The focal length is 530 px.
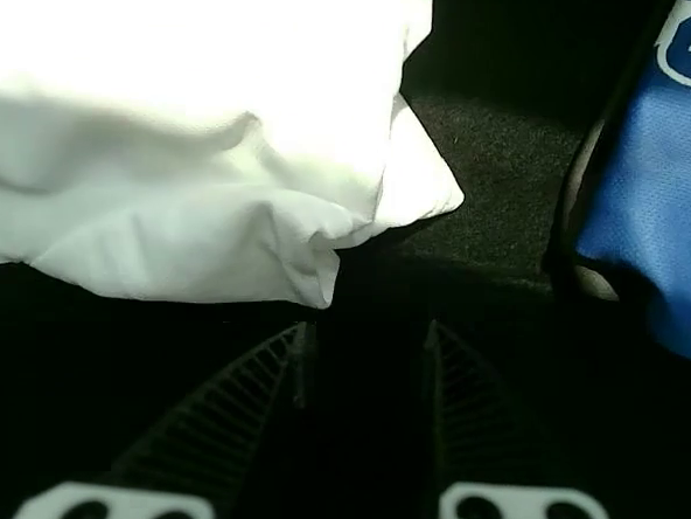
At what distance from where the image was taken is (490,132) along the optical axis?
0.22 m

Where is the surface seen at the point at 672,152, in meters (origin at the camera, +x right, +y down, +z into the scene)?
(0.106, -0.035, 0.176)

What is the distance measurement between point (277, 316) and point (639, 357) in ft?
0.54

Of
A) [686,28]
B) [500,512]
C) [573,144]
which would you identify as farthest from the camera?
[573,144]

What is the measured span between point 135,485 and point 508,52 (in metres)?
0.20

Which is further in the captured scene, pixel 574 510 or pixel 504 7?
pixel 504 7

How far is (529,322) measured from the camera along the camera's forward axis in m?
0.24

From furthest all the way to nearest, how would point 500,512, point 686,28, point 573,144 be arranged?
point 573,144 > point 686,28 > point 500,512

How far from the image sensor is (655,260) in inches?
7.19

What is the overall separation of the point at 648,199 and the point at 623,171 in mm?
12

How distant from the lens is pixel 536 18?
208 millimetres

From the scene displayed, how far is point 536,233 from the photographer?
23.1 centimetres

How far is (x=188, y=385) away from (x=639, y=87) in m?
0.20

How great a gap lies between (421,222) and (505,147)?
46 mm

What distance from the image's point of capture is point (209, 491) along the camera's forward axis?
0.271ft

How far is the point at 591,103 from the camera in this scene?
0.22 metres

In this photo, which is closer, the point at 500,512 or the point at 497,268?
the point at 500,512

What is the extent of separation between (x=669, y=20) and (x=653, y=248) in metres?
0.07

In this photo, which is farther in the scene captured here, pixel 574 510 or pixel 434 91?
pixel 434 91

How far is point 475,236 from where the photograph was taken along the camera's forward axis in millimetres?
232

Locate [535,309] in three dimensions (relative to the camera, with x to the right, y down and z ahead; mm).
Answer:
(84, 22, 240)

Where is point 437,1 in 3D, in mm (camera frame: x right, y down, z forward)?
(35, -99, 206)

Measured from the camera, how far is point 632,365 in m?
0.24
